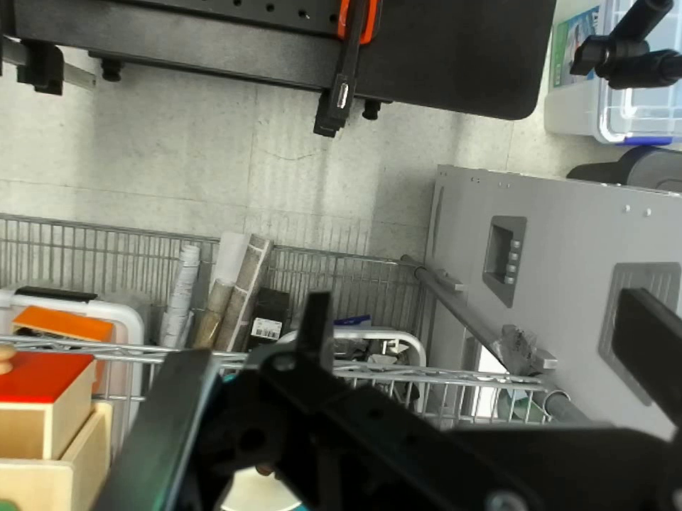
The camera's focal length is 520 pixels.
- 3D dist the spot at (153, 172) to the spot at (377, 304) (inches): 22
- depth at the spot at (153, 172) (inches): 45
- the spot at (254, 283) depth from viewpoint (inches): 41
- measured distance the spot at (403, 108) to the spot at (347, 259) (inches): 14
- distance to the spot at (347, 259) minus distance to the spot at (65, 39) (inches): 29
- the spot at (254, 283)–the spot at (65, 39) distance (inches): 26
